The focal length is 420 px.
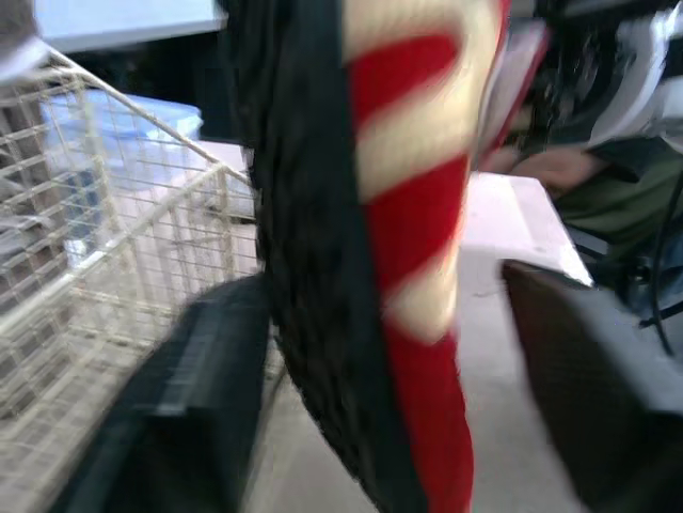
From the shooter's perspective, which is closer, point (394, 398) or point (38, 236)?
point (394, 398)

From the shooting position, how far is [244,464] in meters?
0.07

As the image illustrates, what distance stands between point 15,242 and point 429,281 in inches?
8.07

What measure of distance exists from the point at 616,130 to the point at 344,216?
0.552ft

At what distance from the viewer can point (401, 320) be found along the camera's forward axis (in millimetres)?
67

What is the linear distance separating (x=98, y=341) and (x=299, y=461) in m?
0.16

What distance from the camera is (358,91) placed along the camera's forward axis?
0.06m

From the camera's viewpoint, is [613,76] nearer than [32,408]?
Yes

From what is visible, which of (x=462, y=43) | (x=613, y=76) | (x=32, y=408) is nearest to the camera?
(x=462, y=43)

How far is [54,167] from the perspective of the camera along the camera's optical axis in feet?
0.69

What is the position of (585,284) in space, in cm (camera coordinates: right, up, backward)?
(4.4, -0.6, -7.7)

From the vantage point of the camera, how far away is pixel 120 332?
0.948 feet

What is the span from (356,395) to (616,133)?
17.3 centimetres

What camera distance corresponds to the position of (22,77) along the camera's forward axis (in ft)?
0.56

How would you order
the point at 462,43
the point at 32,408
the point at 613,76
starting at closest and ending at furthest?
the point at 462,43
the point at 613,76
the point at 32,408

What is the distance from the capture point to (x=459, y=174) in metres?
0.06

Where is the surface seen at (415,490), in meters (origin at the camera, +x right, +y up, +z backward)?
(0.014, -0.046, -0.080)

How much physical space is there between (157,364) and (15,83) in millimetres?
177

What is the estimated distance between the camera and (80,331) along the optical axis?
0.941 feet

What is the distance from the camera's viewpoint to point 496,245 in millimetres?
442

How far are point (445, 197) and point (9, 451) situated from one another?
0.885 feet

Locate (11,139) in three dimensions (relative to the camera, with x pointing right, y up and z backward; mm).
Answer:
(-144, 48, -178)

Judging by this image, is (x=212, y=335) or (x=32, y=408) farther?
(x=32, y=408)
